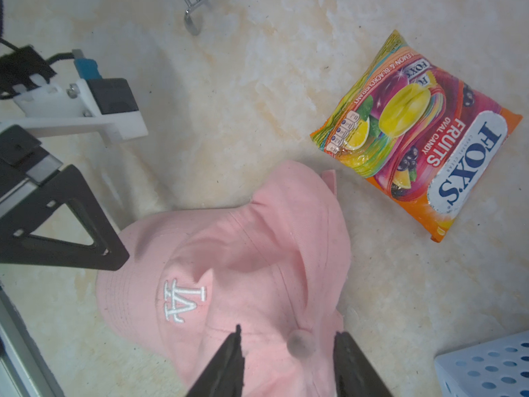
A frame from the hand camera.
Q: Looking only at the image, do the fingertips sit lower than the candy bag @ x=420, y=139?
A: yes
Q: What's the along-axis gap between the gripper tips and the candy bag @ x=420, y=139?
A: 147 mm
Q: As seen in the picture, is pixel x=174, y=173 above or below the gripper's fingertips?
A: above
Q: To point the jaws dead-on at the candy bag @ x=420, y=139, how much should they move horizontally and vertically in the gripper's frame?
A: 116 mm to the right / 48 mm up
